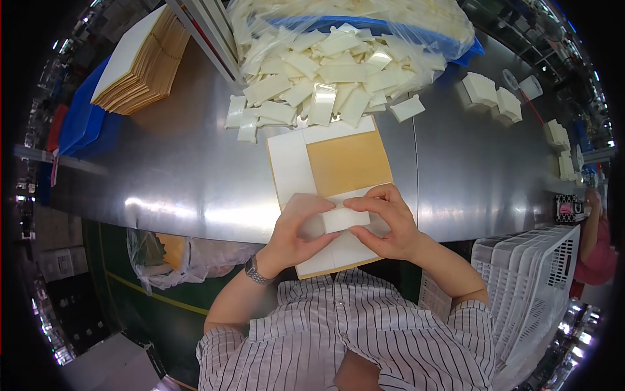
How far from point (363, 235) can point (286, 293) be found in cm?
27.8

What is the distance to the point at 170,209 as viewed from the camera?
0.37m

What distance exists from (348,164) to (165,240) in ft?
3.50

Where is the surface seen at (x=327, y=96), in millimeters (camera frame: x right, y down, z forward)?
(20, -194, 340)

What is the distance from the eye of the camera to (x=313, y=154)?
36.5cm

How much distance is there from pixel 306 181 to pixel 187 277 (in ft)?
1.92

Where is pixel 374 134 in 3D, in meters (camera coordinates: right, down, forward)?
(0.111, -0.127, 0.363)

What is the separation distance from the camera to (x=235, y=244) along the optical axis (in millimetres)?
772

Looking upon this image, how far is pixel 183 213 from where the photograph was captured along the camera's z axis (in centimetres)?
36.7

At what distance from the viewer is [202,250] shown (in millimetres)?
616

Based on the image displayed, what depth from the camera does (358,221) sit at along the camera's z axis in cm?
30.1

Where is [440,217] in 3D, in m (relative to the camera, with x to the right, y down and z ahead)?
(0.252, 0.035, 0.356)

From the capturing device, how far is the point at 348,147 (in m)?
0.36

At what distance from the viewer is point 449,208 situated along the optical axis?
13.98 inches

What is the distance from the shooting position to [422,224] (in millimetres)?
357

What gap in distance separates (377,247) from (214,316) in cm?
33.4
